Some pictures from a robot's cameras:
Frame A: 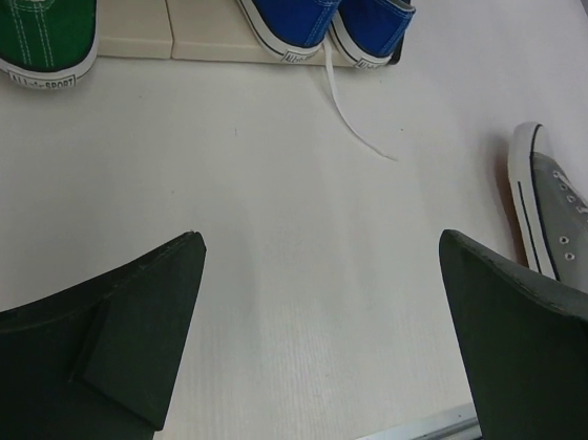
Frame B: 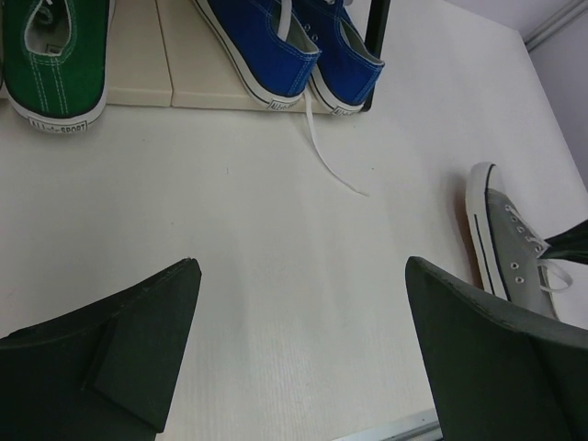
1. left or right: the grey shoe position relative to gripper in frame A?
Right
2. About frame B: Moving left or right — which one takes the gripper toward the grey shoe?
Right
